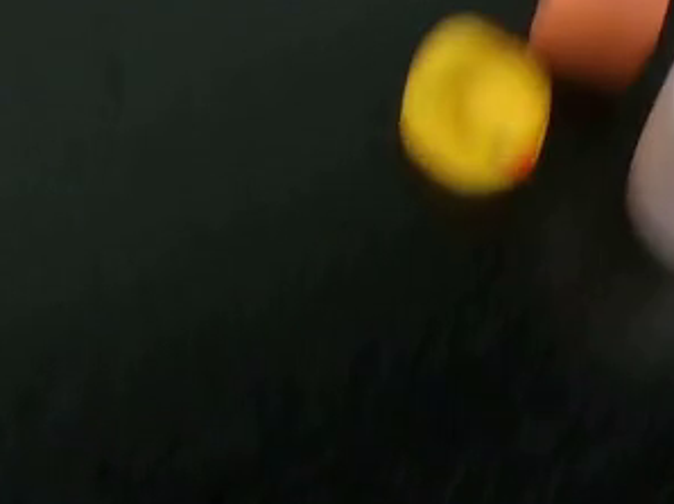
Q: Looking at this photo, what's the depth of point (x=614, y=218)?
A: Approximately 497 mm
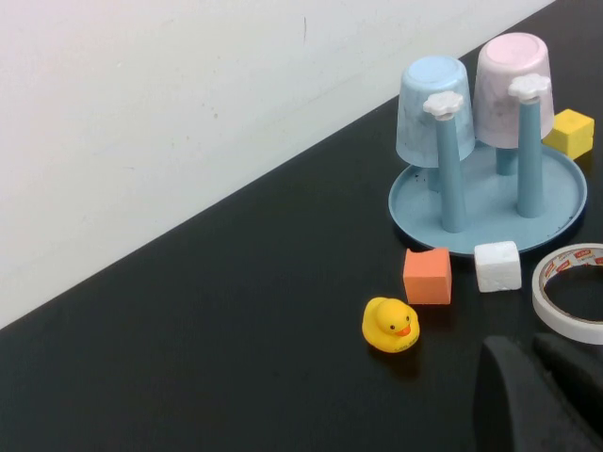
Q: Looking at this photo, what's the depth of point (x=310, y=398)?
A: Approximately 488 mm
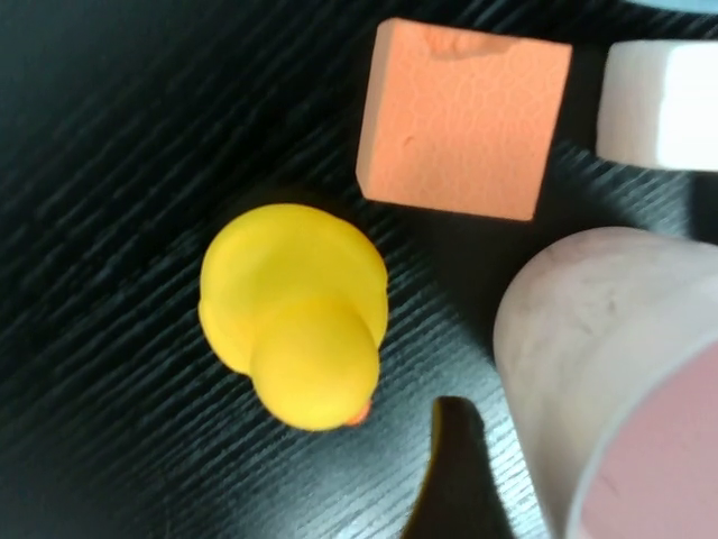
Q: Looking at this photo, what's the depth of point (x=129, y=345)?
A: Approximately 220 mm
